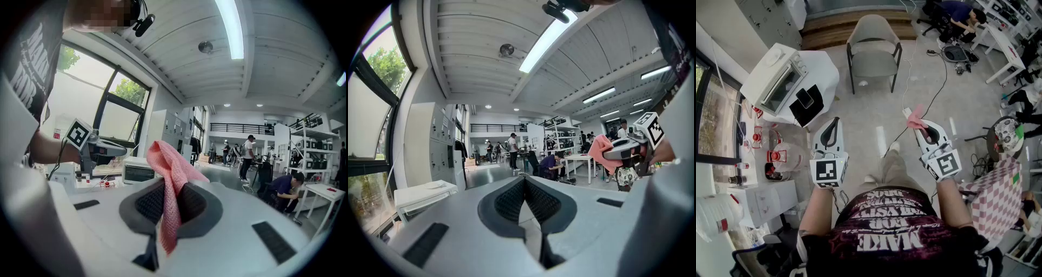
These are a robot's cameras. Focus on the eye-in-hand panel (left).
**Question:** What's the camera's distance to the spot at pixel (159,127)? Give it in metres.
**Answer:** 1.456

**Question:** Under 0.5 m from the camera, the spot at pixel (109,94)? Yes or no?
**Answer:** No

